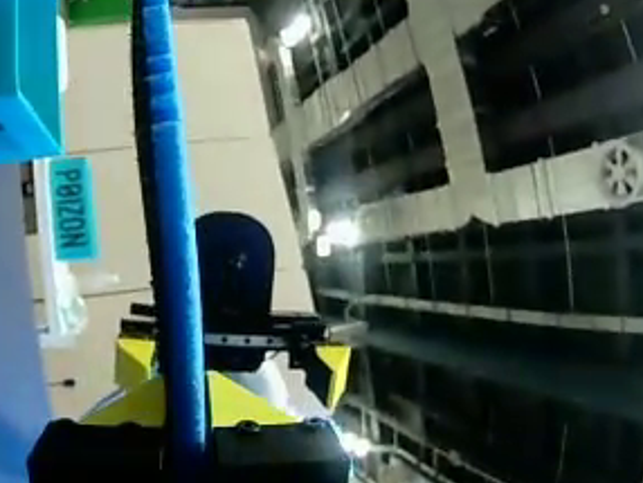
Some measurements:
- camera to point 286,81 distance pls
A rough figure will do.
- 7.1 m
- Depth order question: does point 313,86 come after the insole @ 165,205 going away from the camera?
- Yes
- How far away does point 52,371 sit from the point where this was shot? A rough figure will do.
- 1.9 m
- depth of point 228,187
A rough figure will do.
- 2.5 m
- Is it the case that point 385,205 is closer to the camera than point 473,239?
- No
- Calculate the distance from point 385,205 to point 228,187. A rough figure will do.
- 3.9 m
